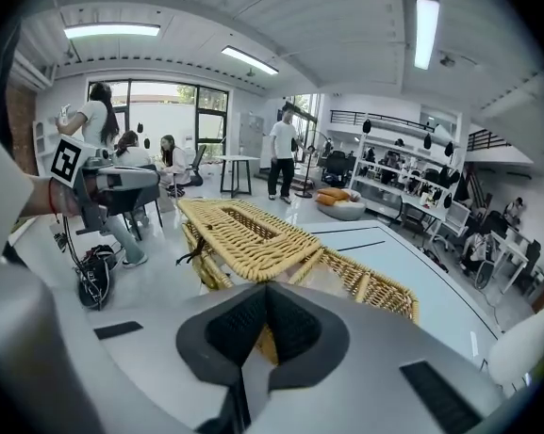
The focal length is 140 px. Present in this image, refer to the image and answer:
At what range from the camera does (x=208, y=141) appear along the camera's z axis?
3.577 metres

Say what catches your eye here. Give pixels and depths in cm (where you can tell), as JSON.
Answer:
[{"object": "lid", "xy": [246, 229]}, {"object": "box wall", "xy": [377, 289], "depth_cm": 14.6}]

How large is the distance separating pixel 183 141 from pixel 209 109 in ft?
4.255

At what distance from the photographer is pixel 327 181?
3089 mm

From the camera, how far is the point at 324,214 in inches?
100.68

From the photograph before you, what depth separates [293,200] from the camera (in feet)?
9.784

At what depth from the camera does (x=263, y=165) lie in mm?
4569

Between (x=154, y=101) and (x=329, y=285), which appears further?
(x=154, y=101)

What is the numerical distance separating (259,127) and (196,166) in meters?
2.816

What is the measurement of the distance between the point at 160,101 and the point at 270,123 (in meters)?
3.464

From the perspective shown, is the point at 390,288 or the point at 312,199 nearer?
the point at 390,288

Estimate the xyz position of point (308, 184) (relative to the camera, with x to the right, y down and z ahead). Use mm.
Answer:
(991, -857, 3703)

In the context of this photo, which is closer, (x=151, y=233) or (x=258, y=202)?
(x=151, y=233)

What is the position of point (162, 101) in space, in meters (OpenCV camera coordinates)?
(-2.562, -2.725, 2.231)

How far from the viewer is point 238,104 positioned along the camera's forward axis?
11.093ft

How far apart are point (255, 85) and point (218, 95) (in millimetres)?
1203

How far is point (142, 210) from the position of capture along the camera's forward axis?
1.479 m

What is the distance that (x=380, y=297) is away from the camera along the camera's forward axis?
0.144 metres
